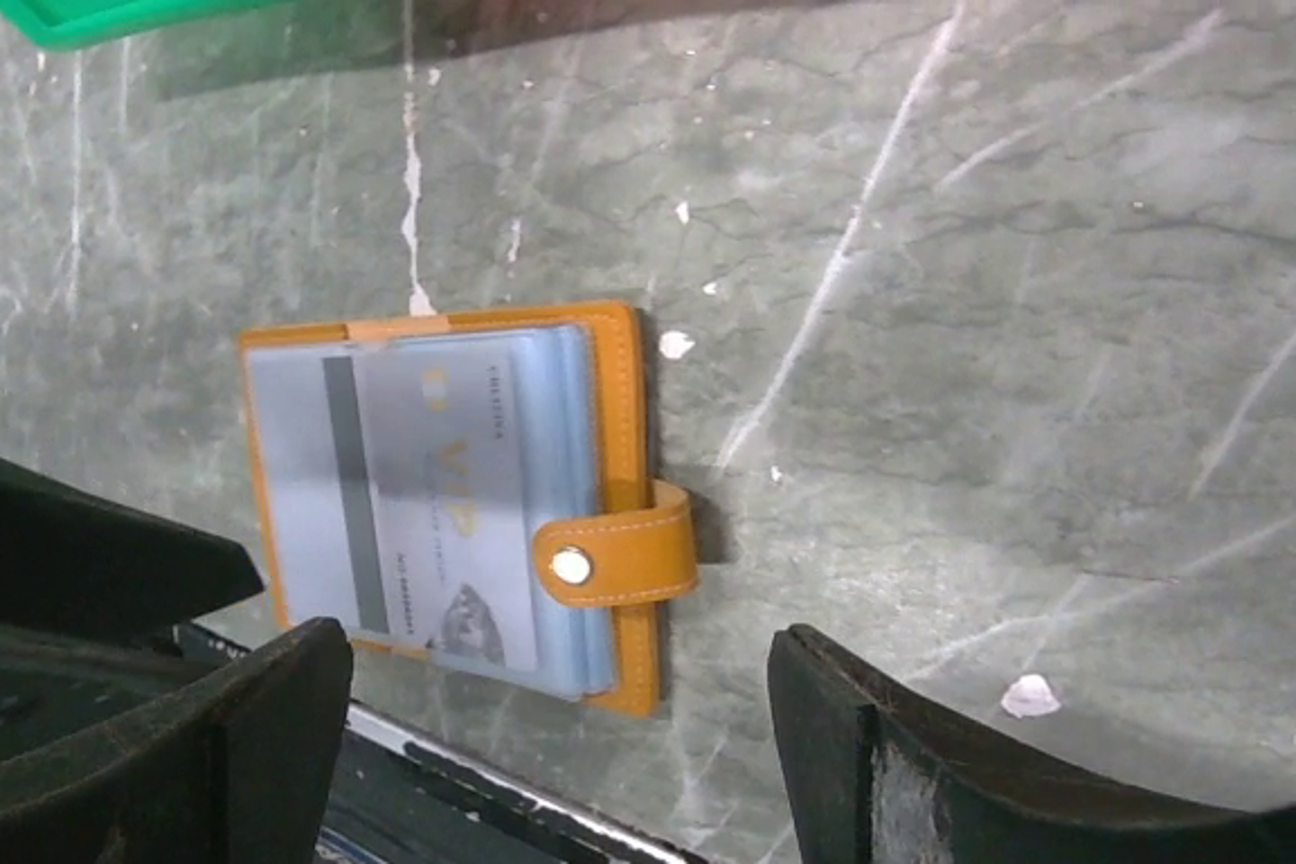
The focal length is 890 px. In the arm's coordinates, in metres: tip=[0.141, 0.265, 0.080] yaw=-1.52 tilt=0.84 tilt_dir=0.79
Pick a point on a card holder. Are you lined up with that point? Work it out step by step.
Card holder: at (446, 507)
Spot straight below the gripper: (761, 536)
Error right in the picture ≈ -0.087 m
Error up in the picture ≈ -0.005 m, ignoring height (the point only appears above the landing spot because of the viewpoint)
Picture right, in the arm's axes = (cos(yaw), sin(yaw)) = (cos(-1.52), sin(-1.52)) = (0.051, -0.999)
Picture up, in the arm's axes = (-sin(yaw), cos(yaw)) = (0.999, 0.051)
Move = error right · picture right + error up · picture up = -0.087 · (0.051, -0.999) + (-0.005) · (0.999, 0.051) = (-0.009, 0.087) m
Goal = tip + move = (0.141, 0.265) + (-0.009, 0.087) = (0.132, 0.352) m
Length of the move = √((-0.009)² + 0.087²) = 0.087 m
Lined up (within 0.02 m)? 0.087 ≥ 0.02, so no
